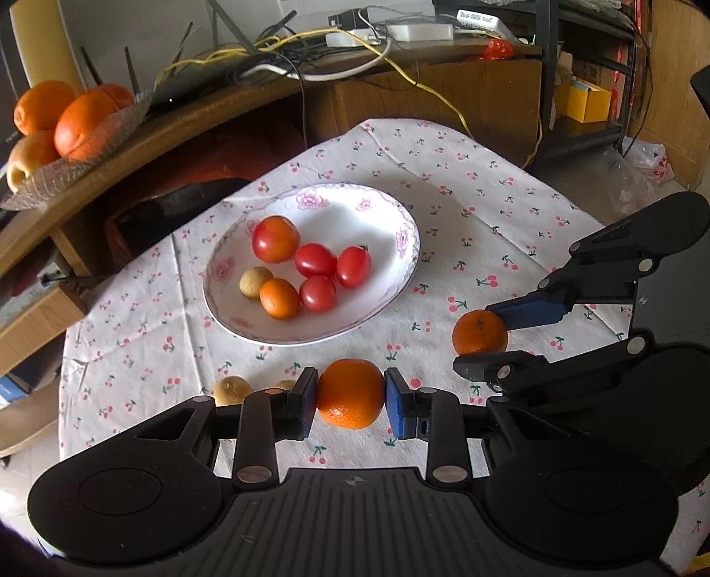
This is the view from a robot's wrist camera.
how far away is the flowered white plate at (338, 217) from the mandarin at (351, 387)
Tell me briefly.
Estimated: 20.9 cm.
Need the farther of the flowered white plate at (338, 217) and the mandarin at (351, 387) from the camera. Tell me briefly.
The more distant is the flowered white plate.
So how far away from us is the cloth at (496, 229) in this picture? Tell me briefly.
Close to 28.7 cm.
